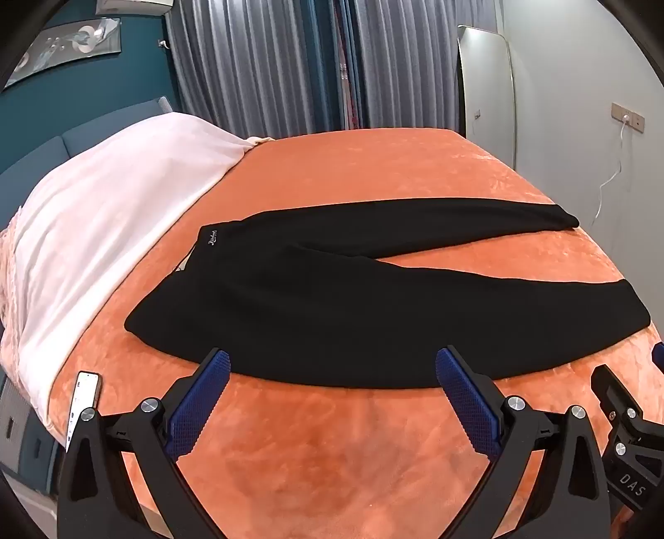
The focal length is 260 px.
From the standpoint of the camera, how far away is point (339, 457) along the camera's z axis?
0.654 feet

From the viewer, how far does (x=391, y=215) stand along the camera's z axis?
1.611 feet

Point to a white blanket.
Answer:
[104, 232]

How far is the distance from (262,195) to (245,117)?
1.74 meters

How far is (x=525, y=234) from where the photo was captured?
42.1 cm

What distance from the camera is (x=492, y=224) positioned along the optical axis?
1.432 ft

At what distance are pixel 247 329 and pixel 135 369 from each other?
19.3cm

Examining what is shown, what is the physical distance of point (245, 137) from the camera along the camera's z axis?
197.8 centimetres

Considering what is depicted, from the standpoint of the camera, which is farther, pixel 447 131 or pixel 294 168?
pixel 447 131

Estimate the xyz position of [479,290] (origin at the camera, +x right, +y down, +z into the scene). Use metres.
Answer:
(0.203, 0.014, 0.316)

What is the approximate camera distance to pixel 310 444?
21.1cm

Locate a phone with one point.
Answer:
(85, 398)

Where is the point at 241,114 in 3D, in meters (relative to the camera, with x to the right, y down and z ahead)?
(-0.787, -1.449, 1.834)

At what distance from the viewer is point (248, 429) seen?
0.740 feet

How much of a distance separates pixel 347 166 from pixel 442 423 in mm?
798

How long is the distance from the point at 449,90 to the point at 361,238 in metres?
1.98

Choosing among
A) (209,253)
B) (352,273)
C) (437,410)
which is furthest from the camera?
(209,253)

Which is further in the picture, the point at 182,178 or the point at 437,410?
the point at 182,178

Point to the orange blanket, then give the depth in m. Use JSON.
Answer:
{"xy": [332, 448], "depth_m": 0.207}

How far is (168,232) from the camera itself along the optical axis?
620 mm
